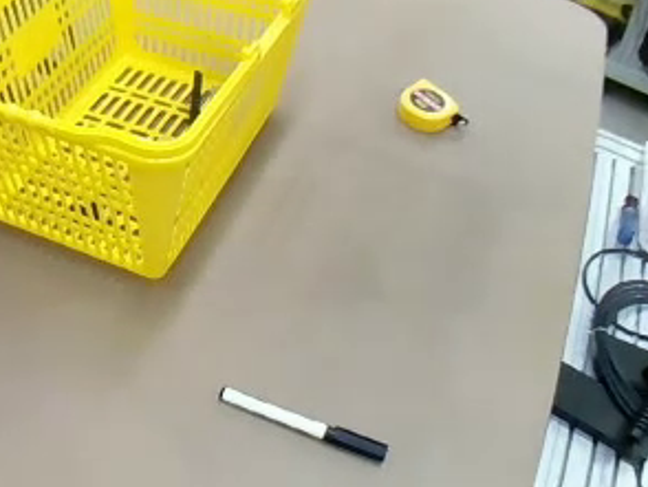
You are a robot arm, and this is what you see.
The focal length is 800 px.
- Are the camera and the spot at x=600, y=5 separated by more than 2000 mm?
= Yes
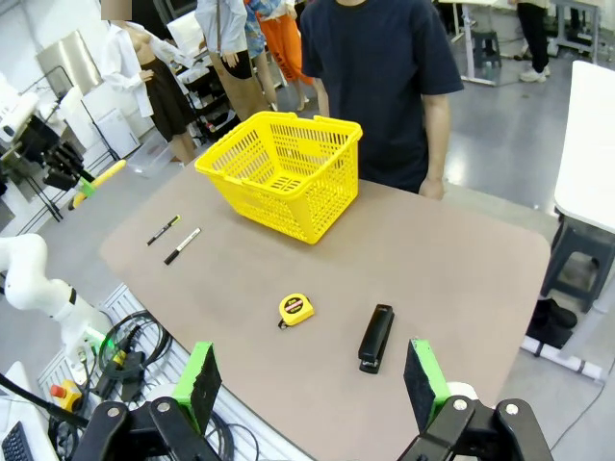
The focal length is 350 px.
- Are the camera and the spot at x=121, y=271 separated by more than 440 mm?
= Yes
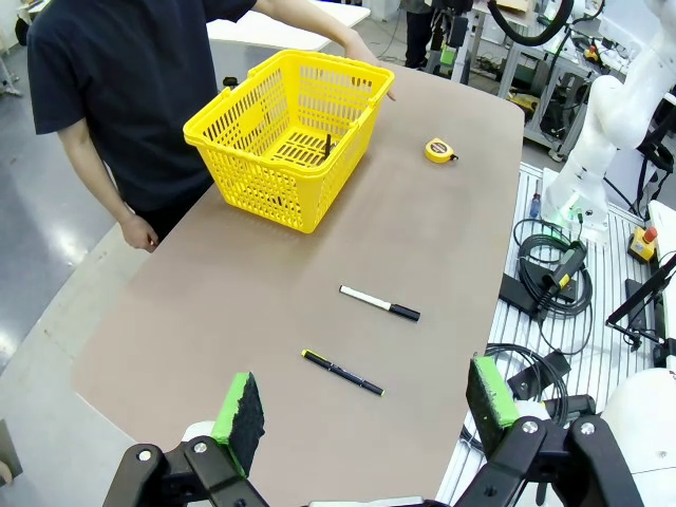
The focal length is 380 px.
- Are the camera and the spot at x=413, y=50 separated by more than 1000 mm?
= Yes
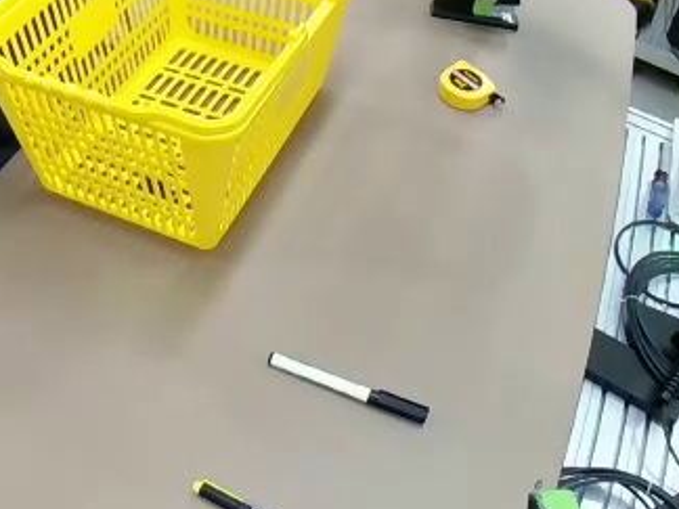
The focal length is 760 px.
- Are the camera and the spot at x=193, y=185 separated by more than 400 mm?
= Yes
